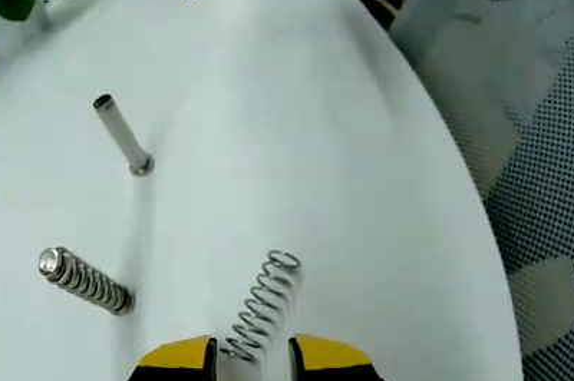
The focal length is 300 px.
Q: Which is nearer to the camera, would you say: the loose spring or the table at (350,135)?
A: The loose spring
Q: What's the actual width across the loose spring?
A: Around 1.9 centimetres
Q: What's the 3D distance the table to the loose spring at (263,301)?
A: Around 11.4 centimetres
